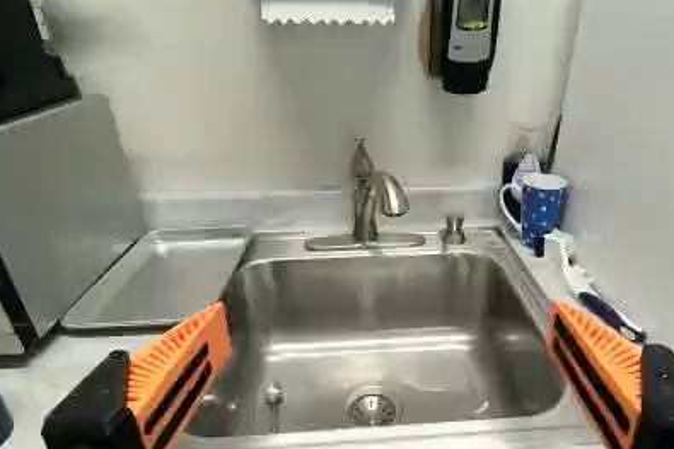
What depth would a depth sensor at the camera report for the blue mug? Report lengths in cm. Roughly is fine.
81
